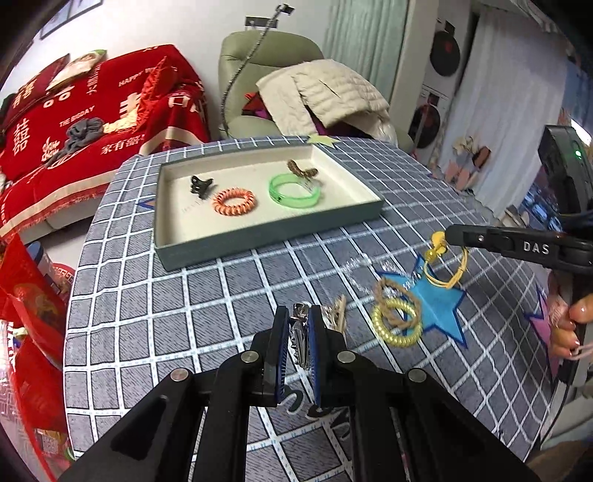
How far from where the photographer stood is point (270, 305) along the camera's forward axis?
8.01 inches

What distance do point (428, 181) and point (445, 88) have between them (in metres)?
2.11

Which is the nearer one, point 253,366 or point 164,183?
point 253,366

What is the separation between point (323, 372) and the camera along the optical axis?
6.9 centimetres

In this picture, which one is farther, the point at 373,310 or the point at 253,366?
the point at 373,310

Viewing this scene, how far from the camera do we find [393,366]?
0.566 ft

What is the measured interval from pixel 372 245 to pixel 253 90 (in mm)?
1182

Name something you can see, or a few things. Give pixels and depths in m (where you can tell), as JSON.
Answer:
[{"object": "clear bead chain", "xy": [360, 263]}, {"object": "yellow cord bracelet", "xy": [445, 265]}, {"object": "silver chain", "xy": [299, 336]}, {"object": "grey tray", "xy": [259, 232], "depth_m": 0.232}, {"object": "green bangle", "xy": [295, 191]}, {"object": "brown braided ring", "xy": [397, 297]}]

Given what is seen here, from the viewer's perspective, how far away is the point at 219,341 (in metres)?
0.17

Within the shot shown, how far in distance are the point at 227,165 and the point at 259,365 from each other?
37.1 centimetres

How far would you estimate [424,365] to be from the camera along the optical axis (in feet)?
0.57

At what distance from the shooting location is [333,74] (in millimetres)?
680

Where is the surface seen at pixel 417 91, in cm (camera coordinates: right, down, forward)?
(83.4, -114.4, 114.9)

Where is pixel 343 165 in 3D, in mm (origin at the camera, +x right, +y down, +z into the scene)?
(75, -148, 361)

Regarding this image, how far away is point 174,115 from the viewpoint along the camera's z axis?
691 mm

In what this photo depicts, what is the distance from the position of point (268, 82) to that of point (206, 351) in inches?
39.53

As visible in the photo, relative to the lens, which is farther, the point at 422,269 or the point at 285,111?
the point at 285,111

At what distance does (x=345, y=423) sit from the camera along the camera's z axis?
13.6cm
